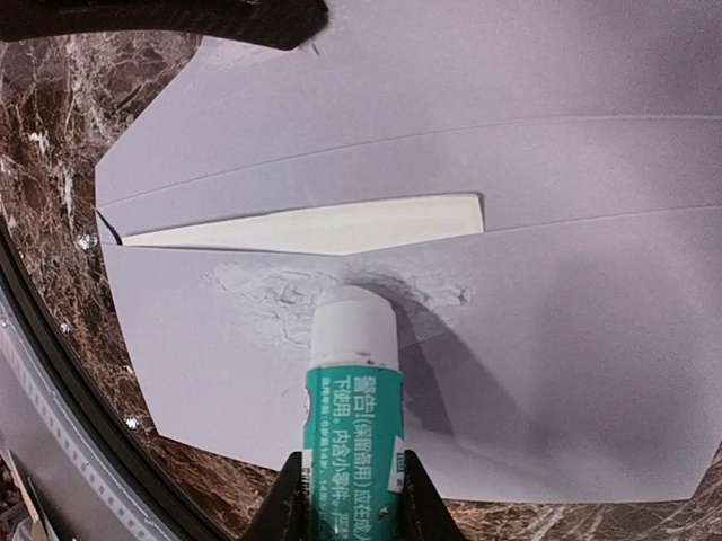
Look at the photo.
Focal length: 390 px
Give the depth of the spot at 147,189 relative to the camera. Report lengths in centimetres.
Around 12.7 centimetres.
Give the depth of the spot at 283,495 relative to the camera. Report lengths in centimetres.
Around 6.8 centimetres.
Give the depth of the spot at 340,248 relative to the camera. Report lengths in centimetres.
Around 10.4 centimetres.
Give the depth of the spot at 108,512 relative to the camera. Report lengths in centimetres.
Around 22.1 centimetres.
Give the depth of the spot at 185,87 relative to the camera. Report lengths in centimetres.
Around 11.2 centimetres.
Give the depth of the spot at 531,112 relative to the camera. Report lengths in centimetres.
Around 7.9 centimetres.
